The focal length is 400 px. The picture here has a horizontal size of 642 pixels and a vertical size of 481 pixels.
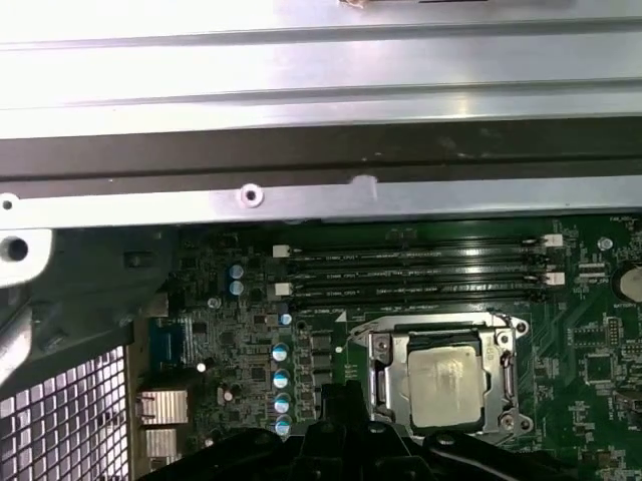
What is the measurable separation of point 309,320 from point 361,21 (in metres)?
0.191

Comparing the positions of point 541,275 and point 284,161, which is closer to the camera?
point 284,161

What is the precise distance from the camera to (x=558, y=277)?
21.1 centimetres

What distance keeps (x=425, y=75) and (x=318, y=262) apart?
14.1 centimetres

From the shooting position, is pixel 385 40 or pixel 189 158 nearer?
pixel 189 158

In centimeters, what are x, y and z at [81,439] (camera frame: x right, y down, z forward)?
(-9.3, 7.6, 15.4)

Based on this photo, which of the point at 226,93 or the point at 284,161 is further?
the point at 226,93

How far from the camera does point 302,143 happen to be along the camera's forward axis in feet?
0.261

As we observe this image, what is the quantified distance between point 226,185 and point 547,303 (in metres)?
0.217

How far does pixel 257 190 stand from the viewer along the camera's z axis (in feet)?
0.263

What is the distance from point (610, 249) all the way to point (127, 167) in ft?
0.845

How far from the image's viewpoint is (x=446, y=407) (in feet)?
0.719

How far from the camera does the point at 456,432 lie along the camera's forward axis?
0.109 m

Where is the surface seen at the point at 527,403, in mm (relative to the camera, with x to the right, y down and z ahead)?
(120, 92, 227)

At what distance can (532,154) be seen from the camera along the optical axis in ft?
0.261

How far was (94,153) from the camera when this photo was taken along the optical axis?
0.080m

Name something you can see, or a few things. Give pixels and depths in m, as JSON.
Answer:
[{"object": "cpu", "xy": [446, 385], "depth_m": 0.219}]

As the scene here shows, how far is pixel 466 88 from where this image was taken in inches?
10.12
